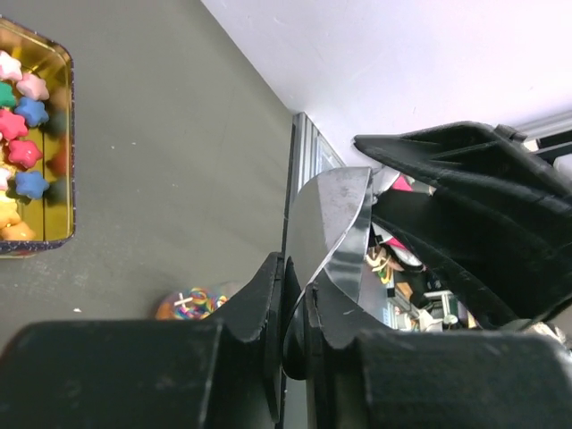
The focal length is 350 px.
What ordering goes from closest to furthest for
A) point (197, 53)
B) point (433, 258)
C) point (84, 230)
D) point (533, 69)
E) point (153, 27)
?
1. point (433, 258)
2. point (84, 230)
3. point (153, 27)
4. point (197, 53)
5. point (533, 69)

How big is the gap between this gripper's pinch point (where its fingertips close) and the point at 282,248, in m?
0.47

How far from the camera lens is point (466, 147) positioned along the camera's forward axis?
204 millimetres

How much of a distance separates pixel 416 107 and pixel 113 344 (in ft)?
2.84

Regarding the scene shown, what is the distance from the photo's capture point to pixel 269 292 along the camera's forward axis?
0.10m

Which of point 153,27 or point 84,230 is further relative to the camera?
point 153,27

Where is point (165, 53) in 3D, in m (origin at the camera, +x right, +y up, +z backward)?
(-0.170, 0.221, -0.472)

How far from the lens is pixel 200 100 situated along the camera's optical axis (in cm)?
51.3

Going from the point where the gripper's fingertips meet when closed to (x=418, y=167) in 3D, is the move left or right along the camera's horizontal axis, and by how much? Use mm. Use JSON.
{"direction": "right", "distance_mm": 66}

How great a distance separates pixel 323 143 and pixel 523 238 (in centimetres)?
74.5

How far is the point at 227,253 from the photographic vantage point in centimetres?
48.8

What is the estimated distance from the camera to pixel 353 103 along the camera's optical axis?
31.39 inches

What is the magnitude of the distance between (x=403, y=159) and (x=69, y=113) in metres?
0.27

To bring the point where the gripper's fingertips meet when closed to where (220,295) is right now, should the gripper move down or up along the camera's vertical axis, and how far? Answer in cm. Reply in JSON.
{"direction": "down", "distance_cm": 6.6}

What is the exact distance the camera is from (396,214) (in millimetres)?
211

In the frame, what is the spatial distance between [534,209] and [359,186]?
0.08 m

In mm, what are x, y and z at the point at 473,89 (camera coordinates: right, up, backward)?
(396, 272, -751)

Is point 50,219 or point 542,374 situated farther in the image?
point 50,219

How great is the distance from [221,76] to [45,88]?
0.32m

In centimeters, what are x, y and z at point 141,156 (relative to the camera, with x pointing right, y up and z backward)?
(-17.1, 6.7, -39.8)

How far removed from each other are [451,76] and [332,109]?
26.1 cm

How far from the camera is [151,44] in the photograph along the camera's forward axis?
1.484ft

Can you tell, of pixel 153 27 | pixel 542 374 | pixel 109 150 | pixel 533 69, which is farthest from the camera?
pixel 533 69

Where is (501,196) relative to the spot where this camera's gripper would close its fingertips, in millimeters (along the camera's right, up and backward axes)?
(102, 28, -20)

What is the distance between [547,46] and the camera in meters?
0.66

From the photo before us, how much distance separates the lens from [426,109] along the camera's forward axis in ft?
2.63

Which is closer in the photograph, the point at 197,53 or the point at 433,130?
the point at 433,130
